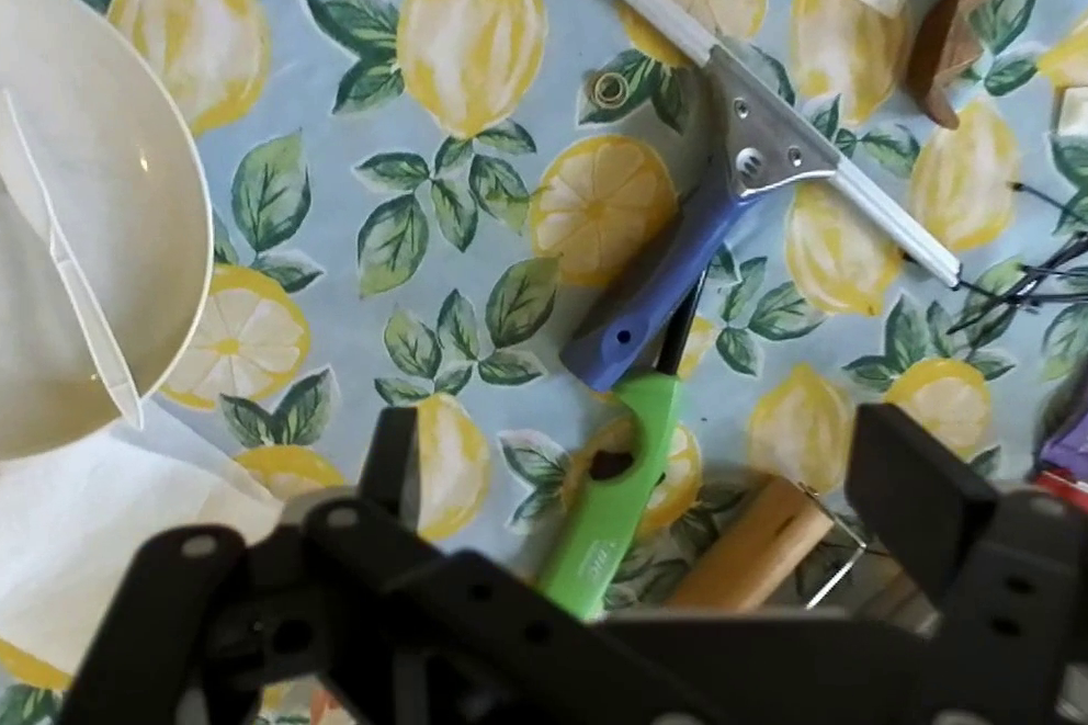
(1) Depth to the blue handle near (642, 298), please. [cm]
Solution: Around 39.0 centimeters.
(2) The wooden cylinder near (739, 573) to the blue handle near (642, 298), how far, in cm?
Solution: Around 17.2 centimeters.
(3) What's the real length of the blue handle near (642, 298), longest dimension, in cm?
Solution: Around 11.5 centimeters.
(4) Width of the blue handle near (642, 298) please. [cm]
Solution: Around 3.1 centimeters.
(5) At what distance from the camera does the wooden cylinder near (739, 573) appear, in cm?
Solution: Around 44.5 centimeters.
